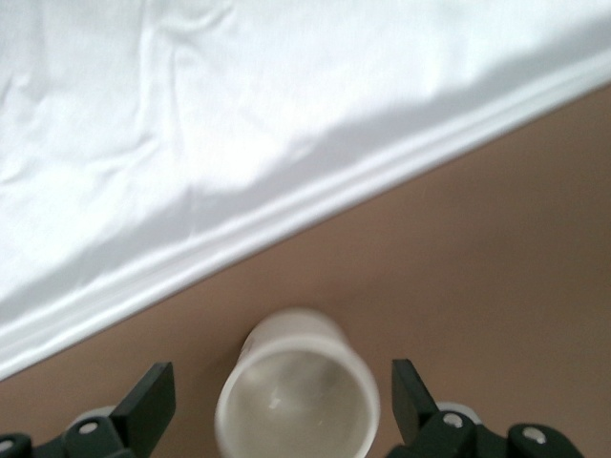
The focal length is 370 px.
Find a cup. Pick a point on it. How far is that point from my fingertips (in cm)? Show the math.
Where the fingertips would meet: at (283, 365), depth: about 16.4 cm
Cup: at (300, 398), depth: about 29.9 cm
Ahead = object depth - fingertip depth = 29.9 - 16.4 = 13.5 cm
Right of the fingertips: about 0.5 cm
Down from the fingertips: about 7.7 cm
Straight-line distance = sqrt(ahead^2 + right^2 + down^2) = sqrt(13.5^2 + 0.5^2 + 7.7^2) = 15.5 cm
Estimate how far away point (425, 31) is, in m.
0.30
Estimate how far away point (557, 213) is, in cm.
31.2
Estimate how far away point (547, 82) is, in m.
0.30
